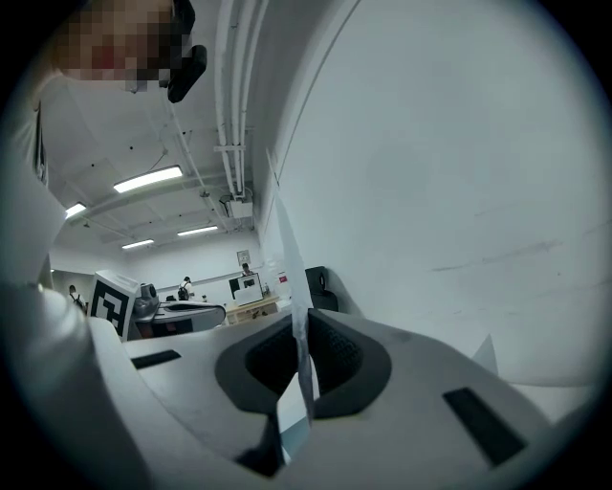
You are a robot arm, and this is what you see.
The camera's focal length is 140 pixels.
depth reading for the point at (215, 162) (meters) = 2.5
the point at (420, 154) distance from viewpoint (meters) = 0.3
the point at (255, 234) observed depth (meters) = 5.9
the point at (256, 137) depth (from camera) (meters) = 2.1
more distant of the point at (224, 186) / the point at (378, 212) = point at (224, 186)
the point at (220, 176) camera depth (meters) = 2.9
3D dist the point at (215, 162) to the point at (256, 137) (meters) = 1.1
